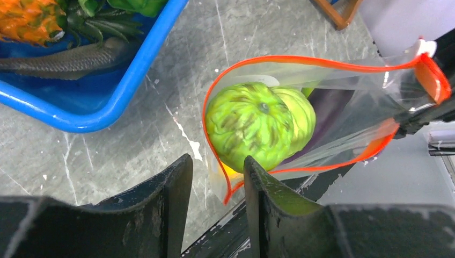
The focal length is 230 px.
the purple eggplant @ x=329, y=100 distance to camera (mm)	203
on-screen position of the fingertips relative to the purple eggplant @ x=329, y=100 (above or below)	below
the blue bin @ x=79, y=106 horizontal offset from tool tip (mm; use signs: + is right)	-205
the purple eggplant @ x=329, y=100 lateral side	right
